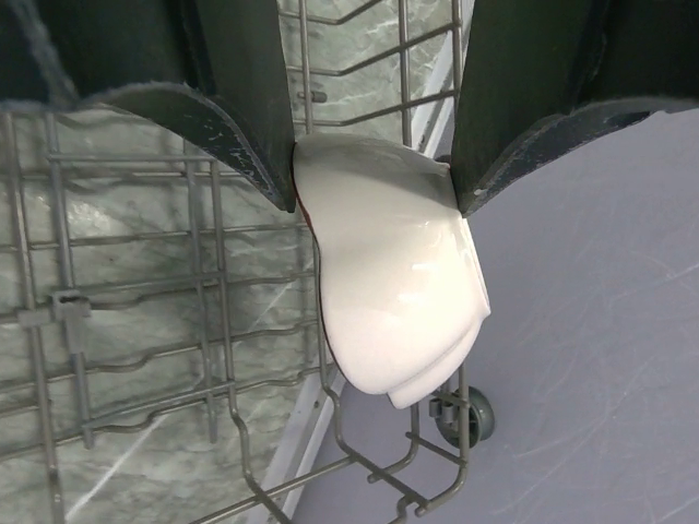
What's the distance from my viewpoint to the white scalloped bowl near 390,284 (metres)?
0.121

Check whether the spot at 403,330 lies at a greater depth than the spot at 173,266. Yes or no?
No

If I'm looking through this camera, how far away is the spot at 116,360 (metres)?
0.222

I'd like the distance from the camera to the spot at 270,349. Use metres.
0.272

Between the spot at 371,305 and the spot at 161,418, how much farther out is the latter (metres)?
0.119

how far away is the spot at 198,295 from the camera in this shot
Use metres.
0.241

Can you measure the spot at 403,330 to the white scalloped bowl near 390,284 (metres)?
0.012

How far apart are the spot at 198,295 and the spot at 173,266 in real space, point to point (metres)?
0.019

